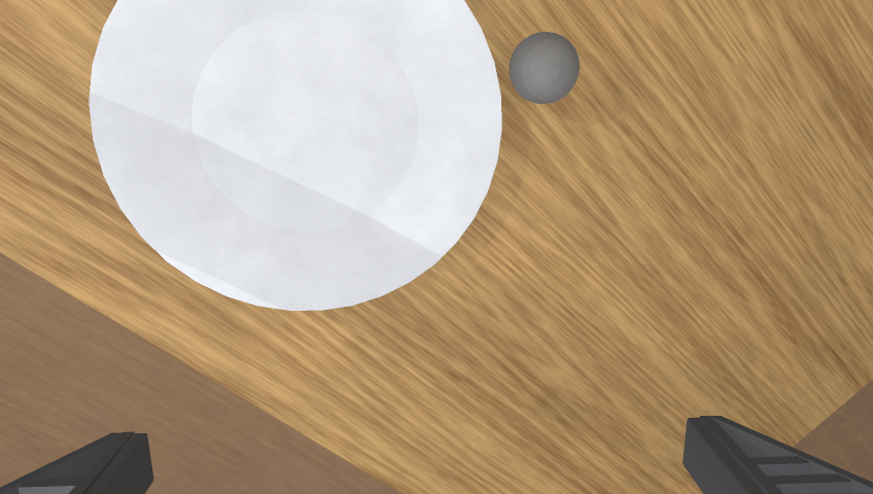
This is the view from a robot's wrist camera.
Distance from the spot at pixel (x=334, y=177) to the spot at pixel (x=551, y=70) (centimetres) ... 15.0
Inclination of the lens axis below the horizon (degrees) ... 65
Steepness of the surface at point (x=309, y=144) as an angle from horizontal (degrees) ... 0
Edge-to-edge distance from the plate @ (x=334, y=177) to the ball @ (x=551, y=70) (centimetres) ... 0.8
